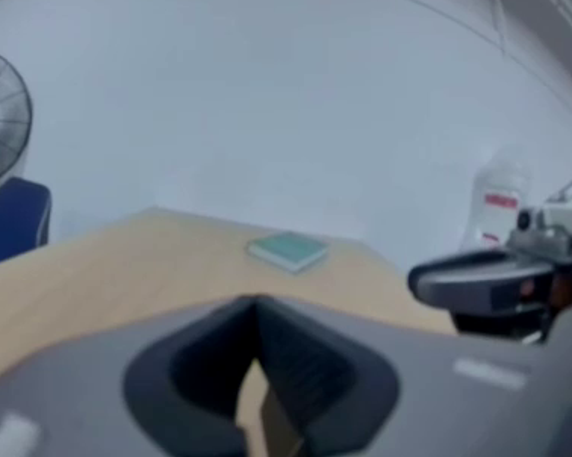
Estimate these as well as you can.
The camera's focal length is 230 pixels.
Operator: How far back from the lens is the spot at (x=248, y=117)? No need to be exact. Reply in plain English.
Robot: 35in, roughly.
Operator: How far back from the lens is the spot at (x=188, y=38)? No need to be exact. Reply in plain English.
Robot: 30in, roughly.
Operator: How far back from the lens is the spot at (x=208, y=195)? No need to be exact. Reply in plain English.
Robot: 38in, roughly.
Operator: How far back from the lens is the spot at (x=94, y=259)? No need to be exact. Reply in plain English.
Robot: 15in, roughly.
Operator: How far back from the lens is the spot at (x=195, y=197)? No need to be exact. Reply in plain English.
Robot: 38in, roughly.
